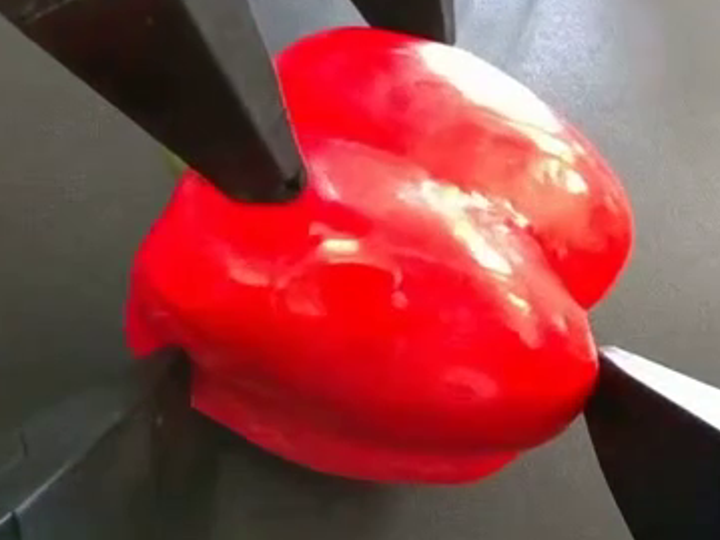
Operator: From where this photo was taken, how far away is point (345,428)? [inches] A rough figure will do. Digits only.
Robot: 4
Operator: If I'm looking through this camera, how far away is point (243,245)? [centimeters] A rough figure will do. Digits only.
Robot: 9
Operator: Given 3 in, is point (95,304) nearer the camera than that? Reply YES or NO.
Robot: NO
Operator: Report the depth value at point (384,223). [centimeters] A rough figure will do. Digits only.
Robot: 9
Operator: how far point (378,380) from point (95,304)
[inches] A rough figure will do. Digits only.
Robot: 3
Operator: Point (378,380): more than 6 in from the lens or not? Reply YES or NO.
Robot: NO
